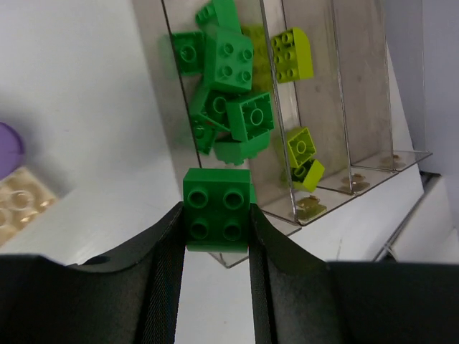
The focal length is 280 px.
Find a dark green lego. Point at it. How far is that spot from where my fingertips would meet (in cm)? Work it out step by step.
Where the fingertips would meet: at (217, 207), depth ≈ 14.9 cm
Dark green lego: at (216, 201), depth ≈ 12.3 cm
Forward = object depth - fingertip depth = 12.3 - 14.9 = -2.6 cm
Right of the fingertips ≈ 0.1 cm
Down from the fingertips ≈ -0.6 cm
Distance = √(forward² + right² + down²) = √((-2.6)² + 0.1² + (-0.6)²) = 2.7 cm
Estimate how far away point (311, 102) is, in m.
0.315
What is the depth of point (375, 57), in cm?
32.4
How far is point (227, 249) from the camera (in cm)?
13.0
